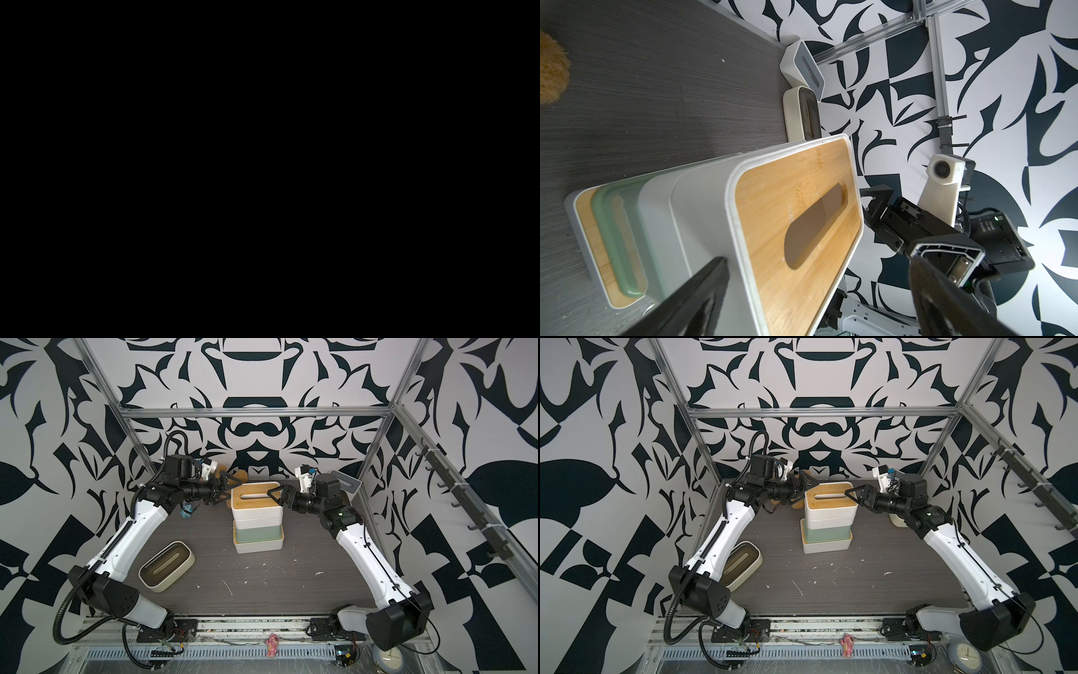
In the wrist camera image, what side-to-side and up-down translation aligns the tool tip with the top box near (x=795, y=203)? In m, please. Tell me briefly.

Adjust 0.013 m to the left and 0.002 m up.

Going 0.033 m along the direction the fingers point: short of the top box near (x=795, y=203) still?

yes

